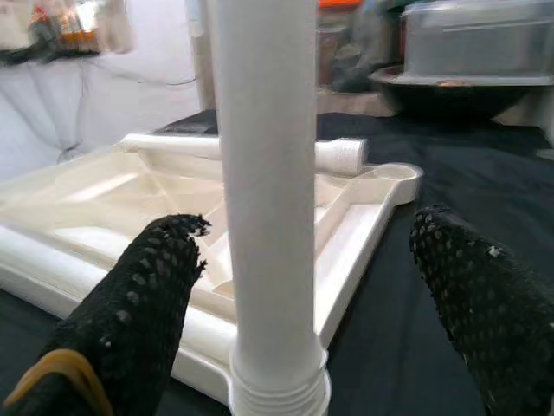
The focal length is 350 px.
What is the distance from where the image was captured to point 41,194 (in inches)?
17.94

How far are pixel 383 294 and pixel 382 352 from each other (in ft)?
0.200

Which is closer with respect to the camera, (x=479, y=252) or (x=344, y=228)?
(x=479, y=252)

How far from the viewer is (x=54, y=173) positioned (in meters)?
0.503

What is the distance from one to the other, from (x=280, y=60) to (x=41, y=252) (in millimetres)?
311

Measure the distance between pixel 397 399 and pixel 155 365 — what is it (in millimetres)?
196

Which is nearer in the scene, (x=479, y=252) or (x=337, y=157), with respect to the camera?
(x=479, y=252)

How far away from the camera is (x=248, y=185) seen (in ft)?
0.355

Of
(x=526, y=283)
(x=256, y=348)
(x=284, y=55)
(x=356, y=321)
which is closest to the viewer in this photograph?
(x=526, y=283)

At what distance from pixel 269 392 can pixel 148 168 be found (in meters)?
0.422

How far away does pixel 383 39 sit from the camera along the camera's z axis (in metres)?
1.034

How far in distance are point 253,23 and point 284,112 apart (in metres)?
0.024

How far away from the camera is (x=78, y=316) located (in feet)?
0.197

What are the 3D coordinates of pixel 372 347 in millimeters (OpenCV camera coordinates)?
(65, 102, 249)

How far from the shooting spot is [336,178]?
448 mm

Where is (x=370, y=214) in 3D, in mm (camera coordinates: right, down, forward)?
(99, 11, 387)

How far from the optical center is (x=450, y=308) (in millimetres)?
82

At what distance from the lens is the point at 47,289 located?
0.894 ft

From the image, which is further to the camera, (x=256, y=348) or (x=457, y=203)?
(x=457, y=203)

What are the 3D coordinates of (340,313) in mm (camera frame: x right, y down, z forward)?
(46, 82, 266)

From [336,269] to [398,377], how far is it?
9.3cm

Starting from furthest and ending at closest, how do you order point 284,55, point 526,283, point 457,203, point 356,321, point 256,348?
point 457,203
point 356,321
point 256,348
point 284,55
point 526,283

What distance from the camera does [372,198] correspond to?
415 mm
